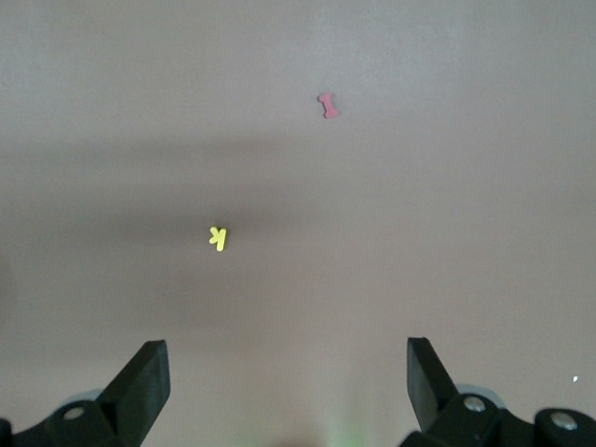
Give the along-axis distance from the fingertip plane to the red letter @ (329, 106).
39.9 centimeters
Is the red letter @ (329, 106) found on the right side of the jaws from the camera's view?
yes
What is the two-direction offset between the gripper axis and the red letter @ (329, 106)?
right: 3.3 centimeters, then up: 13.7 centimeters
